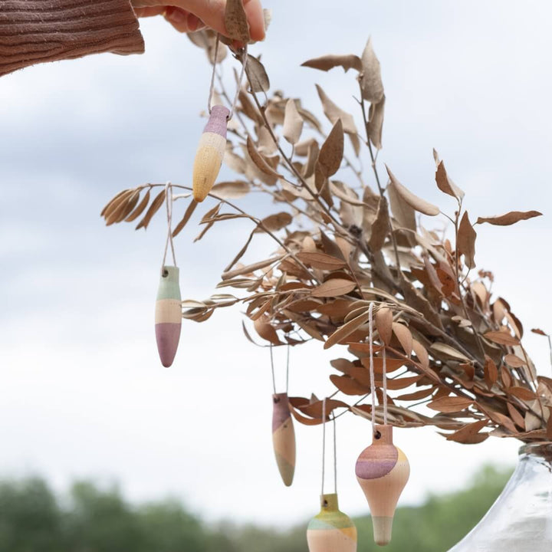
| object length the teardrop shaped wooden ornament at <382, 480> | 0.073 m |
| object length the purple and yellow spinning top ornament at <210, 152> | 0.061 m |
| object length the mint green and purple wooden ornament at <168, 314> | 0.063 m |
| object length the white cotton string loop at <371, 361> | 0.081 m |
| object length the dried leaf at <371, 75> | 0.049 m |
